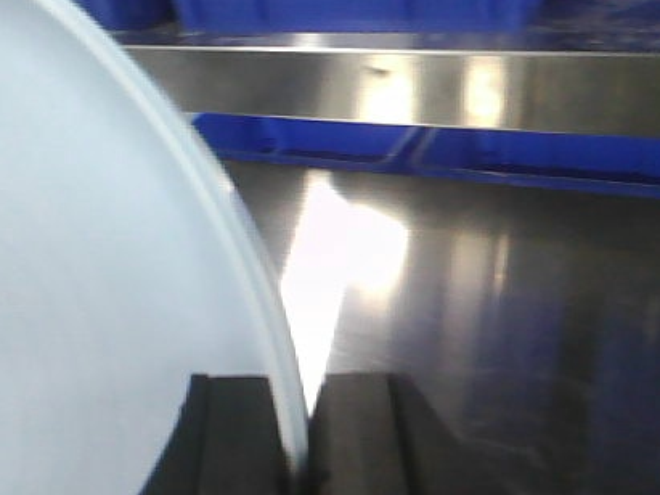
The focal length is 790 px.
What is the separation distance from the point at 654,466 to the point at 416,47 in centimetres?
33.2

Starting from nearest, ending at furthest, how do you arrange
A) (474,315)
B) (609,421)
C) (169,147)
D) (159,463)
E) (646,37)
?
(159,463) < (169,147) < (609,421) < (474,315) < (646,37)

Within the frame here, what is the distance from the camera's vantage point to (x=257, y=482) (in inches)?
3.49

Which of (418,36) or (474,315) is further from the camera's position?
(418,36)

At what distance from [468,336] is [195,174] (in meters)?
0.373

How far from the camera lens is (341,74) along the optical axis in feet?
2.001

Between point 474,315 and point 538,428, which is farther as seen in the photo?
point 474,315

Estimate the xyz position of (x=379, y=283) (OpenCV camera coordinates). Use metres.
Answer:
(0.032, 0.024, 0.519)

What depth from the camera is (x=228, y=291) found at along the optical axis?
0.399ft

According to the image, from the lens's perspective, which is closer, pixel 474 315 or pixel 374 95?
pixel 474 315

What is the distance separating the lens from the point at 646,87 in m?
0.518

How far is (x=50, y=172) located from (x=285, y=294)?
0.386 m

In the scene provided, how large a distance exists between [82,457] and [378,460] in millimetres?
81

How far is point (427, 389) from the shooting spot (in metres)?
0.432

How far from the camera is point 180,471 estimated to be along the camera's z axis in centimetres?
9.1

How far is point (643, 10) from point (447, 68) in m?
0.162

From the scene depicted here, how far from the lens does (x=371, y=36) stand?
0.617m

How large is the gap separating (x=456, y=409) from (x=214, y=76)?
0.374 m

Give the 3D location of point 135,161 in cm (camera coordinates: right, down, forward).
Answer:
(-3.2, -1.4, 12.9)

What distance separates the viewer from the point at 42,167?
14.0cm

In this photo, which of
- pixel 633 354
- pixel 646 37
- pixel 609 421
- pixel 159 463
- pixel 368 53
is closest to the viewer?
pixel 159 463

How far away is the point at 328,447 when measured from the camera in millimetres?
96

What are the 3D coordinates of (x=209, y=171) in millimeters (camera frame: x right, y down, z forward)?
(-17, -11, 111)
